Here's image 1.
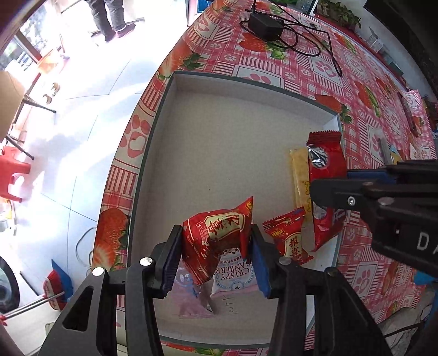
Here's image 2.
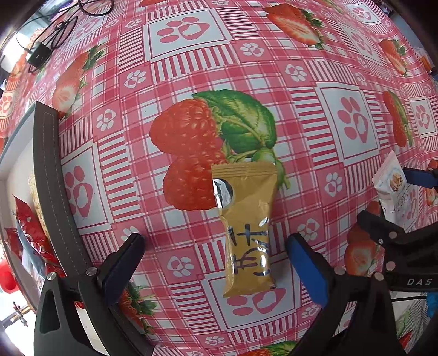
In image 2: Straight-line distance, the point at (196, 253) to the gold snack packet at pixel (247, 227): 4.1 centimetres.
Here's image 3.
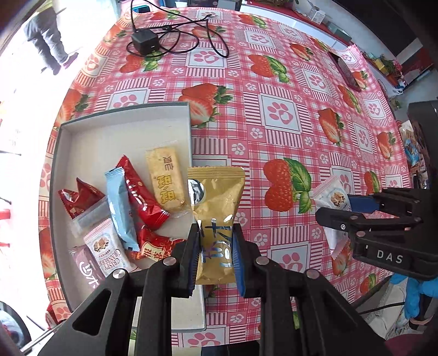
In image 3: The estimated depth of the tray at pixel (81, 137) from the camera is 18.5 centimetres.
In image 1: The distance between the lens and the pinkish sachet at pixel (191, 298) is 13.3 centimetres.
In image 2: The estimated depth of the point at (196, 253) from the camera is 10.4 centimetres.
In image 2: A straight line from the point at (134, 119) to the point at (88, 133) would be 4.4 centimetres long.
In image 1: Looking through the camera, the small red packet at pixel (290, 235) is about 12.9 centimetres away.
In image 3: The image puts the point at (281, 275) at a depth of 6.5 centimetres.
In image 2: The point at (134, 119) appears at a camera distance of 9.9 centimetres.
